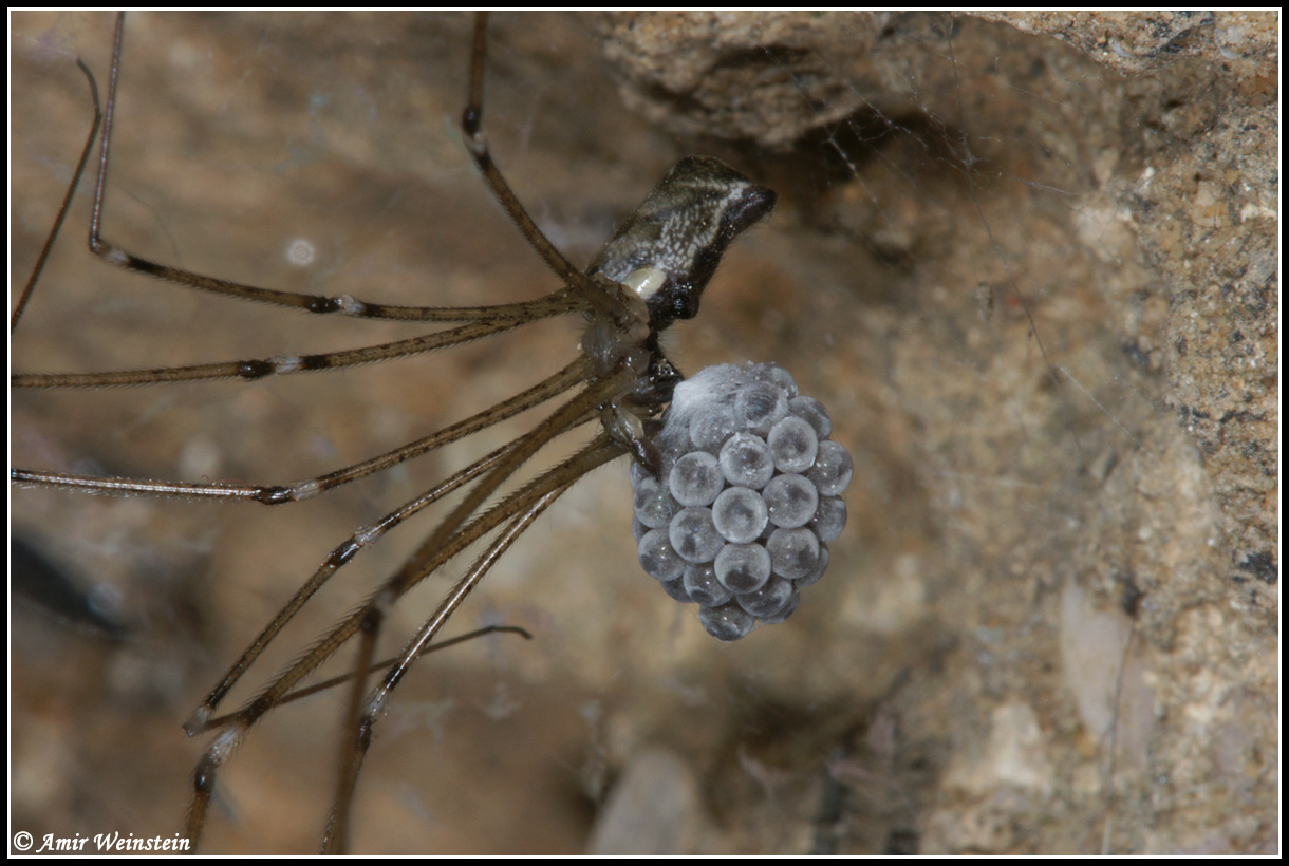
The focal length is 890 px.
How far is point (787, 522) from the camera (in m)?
0.01
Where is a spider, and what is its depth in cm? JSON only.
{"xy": [601, 358], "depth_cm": 1.6}
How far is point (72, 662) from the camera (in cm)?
2.2
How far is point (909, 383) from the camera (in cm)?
2.0
